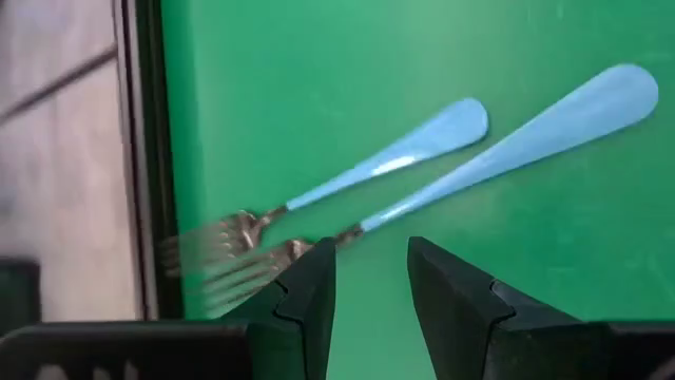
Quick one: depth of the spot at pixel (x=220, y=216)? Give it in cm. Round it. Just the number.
19
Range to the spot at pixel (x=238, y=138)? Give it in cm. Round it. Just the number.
18
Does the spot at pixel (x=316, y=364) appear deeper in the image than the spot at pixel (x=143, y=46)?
Nope
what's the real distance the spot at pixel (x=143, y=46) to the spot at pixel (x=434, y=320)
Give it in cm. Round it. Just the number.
22
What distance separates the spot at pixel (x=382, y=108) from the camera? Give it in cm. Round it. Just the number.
15
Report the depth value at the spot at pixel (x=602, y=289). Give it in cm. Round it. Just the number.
11
